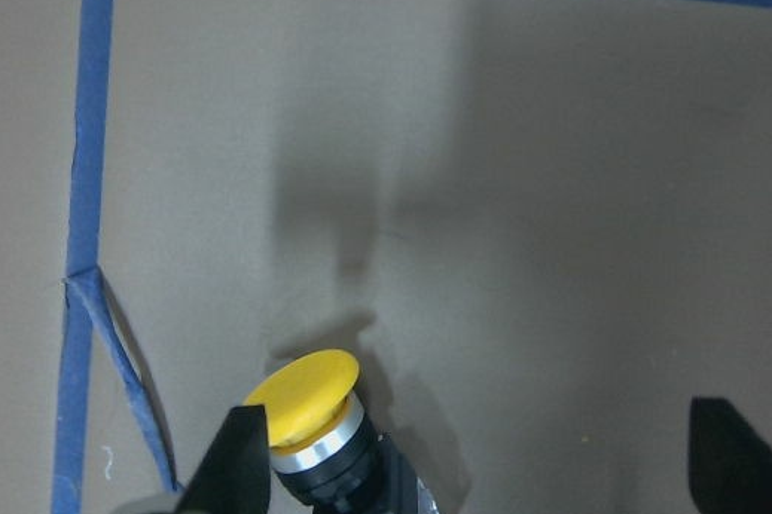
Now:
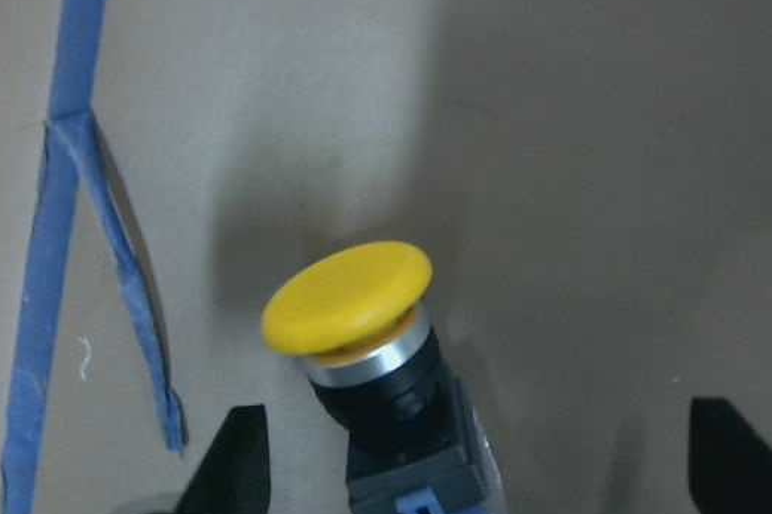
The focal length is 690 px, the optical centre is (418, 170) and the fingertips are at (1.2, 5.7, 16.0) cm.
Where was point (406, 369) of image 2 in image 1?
[343, 453]
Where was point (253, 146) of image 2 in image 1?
[223, 282]
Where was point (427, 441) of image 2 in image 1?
[366, 509]
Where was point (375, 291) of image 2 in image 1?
[315, 392]
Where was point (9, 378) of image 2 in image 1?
[51, 483]
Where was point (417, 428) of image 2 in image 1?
[356, 500]
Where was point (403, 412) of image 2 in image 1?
[344, 487]
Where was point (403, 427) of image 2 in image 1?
[346, 499]
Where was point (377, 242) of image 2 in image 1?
[319, 351]
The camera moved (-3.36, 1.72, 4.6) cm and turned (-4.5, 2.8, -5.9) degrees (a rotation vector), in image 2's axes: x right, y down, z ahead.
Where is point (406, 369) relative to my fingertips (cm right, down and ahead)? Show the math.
Same point in image 1: (343, 453)
Lens distortion: small
Corrected for the turn = (343, 453) rotated by (4.5, -2.8, 5.9) degrees = (286, 383)
Parallax in x = 286 - 406 = -120 px
Pixels from centre = 286 - 418 = -132 px
Depth = (focal length * move right - pixels from centre * move ahead) / parallax = (690 * (-3.36) - (-132) * 4.6) / (-120) = (-2318.4 - (-607.2)) / (-120) = -1711.2 / (-120) = 14.3 cm
Right of the camera = (x - centre x) * depth / focal length = (406 - 418) * 14.3 / 690 = -0.2 cm
Down from the camera = (y - centre y) * depth / focal length = (369 - 170) * 14.3 / 690 = 4.1 cm
From the fingertips = (right, down, depth) - fingertips = (-0.2, 4.1, 14.3) - (1.2, 5.7, 16.0) = (-1.4, -1.6, -1.7) cm
Between the fingers? no
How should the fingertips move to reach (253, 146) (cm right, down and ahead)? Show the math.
Same point in image 1: (223, 282)
Lens distortion: small
Corrected for the turn = (223, 282) rotated by (4.5, -2.8, 5.9) degrees = (180, 206)
Parallax in x = 180 - 253 = -73 px
Pixels from centre = 180 - 418 = -238 px
Depth = (focal length * move right - pixels from centre * move ahead) / parallax = (690 * (-3.36) - (-238) * 4.6) / (-73) = (-2318.4 - (-1094.8)) / (-73) = -1223.6 / (-73) = 16.8 cm
Right of the camera = (x - centre x) * depth / focal length = (253 - 418) * 16.8 / 690 = -4.0 cm
Down from the camera = (y - centre y) * depth / focal length = (146 - 170) * 16.8 / 690 = -0.6 cm
From the fingertips = (right, down, depth) - fingertips = (-4.0, -0.6, 16.8) - (1.2, 5.7, 16.0) = (-5.2, -6.3, 0.8) cm
Between the fingers? no
